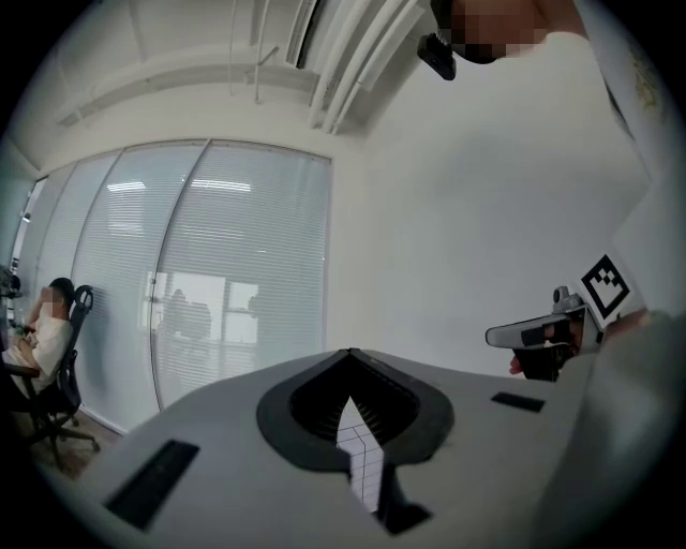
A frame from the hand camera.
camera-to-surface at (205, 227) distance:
0.799 m
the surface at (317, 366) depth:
0.082 m
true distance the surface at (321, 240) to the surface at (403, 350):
0.821 m
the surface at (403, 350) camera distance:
0.721 m
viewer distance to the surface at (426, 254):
0.688 m
